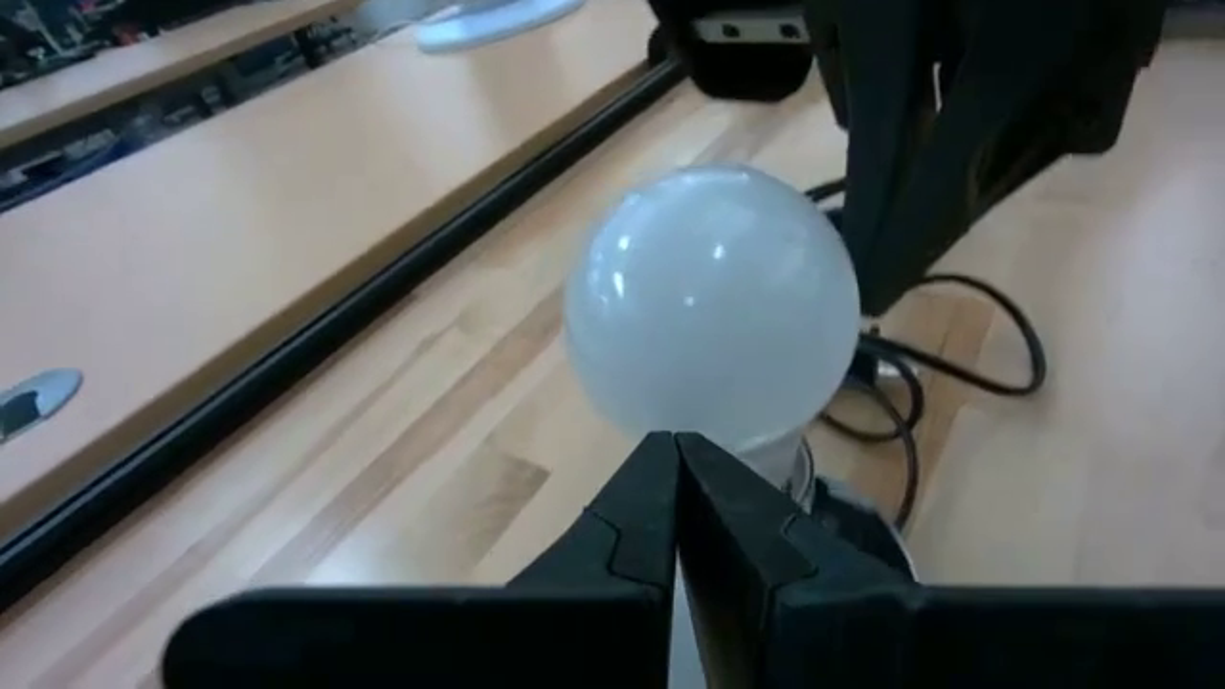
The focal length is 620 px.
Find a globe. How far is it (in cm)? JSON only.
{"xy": [714, 299], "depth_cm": 10.8}
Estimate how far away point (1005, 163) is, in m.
0.152
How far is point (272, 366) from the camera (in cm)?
36.3
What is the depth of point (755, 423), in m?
0.110
